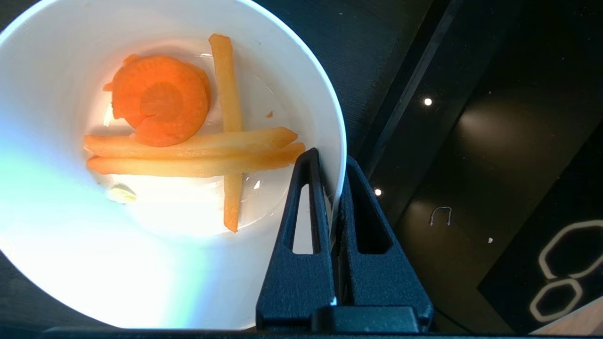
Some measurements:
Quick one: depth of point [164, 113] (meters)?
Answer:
approx. 0.151 m
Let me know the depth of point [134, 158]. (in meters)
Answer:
approx. 0.154 m
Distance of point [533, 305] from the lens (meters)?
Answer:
approx. 0.207 m
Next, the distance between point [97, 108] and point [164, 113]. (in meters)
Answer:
approx. 0.031 m
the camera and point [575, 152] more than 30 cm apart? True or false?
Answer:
false
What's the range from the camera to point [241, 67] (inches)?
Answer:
approx. 5.8 in
